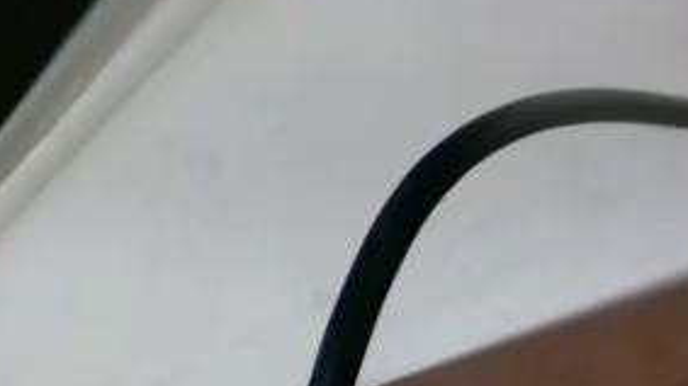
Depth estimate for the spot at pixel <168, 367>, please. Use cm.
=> 65.9 cm
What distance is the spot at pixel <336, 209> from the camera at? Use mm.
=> 452 mm
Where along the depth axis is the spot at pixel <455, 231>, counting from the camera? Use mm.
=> 472 mm
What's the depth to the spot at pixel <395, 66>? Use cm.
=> 36.1 cm
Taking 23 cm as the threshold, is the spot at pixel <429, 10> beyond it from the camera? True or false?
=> true
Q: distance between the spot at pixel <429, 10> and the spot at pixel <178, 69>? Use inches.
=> 4.5 in
